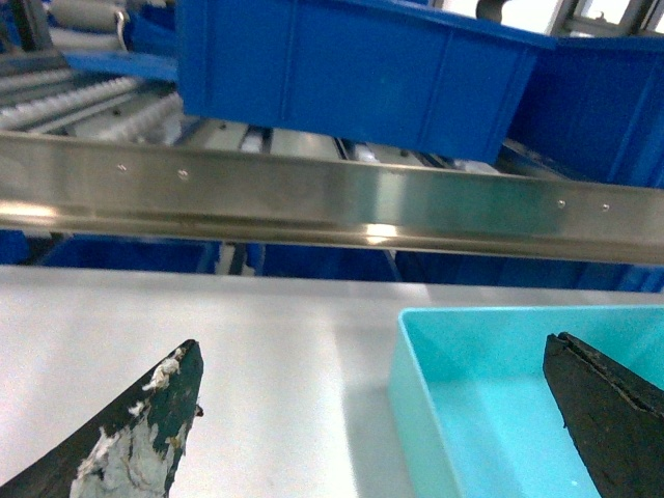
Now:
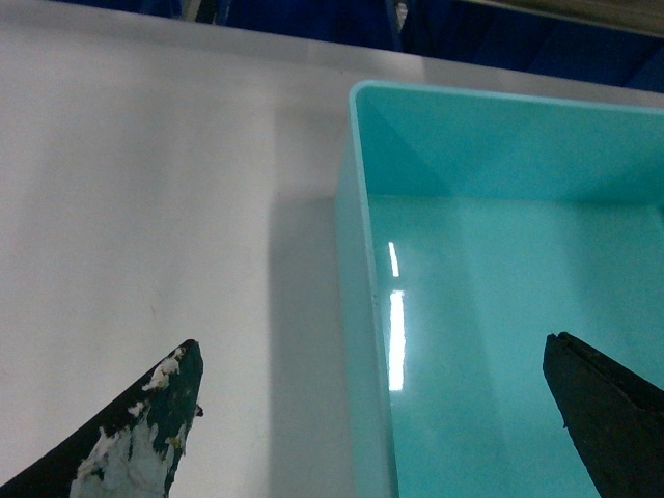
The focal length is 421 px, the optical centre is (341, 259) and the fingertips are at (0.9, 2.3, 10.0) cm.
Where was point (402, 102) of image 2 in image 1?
[429, 319]
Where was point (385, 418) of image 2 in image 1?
out of view
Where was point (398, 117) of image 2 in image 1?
[429, 329]
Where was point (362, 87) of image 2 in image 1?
[405, 312]
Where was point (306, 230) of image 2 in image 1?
[371, 413]
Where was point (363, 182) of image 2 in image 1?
[419, 369]
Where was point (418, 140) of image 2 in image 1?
[442, 342]
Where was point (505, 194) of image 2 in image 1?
[505, 373]
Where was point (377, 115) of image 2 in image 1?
[416, 329]
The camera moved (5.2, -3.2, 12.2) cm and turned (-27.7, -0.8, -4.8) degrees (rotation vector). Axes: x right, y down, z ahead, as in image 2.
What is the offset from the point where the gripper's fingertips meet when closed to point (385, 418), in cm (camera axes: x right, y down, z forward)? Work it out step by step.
Same point in image 1: out of view, so can't triangulate
Depth ≈ 14.7 cm
Right of the camera = (x − centre x) × depth ÷ focal length = (385 − 341) × 14.7 ÷ 421 = 1.5 cm
Down from the camera = (y − centre y) × depth ÷ focal length = (418 − 259) × 14.7 ÷ 421 = 5.6 cm
From the fingertips = (right, down, depth) − fingertips = (1.5, 5.6, 14.7) − (0.9, 2.3, 10.0) = (0.6, 3.3, 4.7) cm
Between the fingers? no
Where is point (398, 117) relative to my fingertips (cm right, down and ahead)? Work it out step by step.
Same point in image 1: (429, 329)
Lens distortion: small
Corrected for the turn = (429, 329) rotated by (27.7, 0.8, 4.8) degrees = (441, 128)
Parallax in x = 441 − 398 = 43 px
Pixels from centre = 441 − 341 = 100 px
Depth = (focal length × move right − pixels from centre × move ahead) ÷ parallax = (421 × 5.2 − 100 × 12.2) ÷ 43 = (2189.2 − 1220) ÷ 43 = 969.2 ÷ 43 = 22.5 cm
Right of the camera = (x − centre x) × depth ÷ focal length = (398 − 341) × 22.5 ÷ 421 = 3.0 cm
Down from the camera = (y − centre y) × depth ÷ focal length = (117 − 259) × 22.5 ÷ 421 = -7.6 cm
From the fingertips = (right, down, depth) − fingertips = (3.0, -7.6, 22.5) − (0.9, 2.3, 10.0) = (2.1, -9.9, 12.5) cm
Between the fingers? no
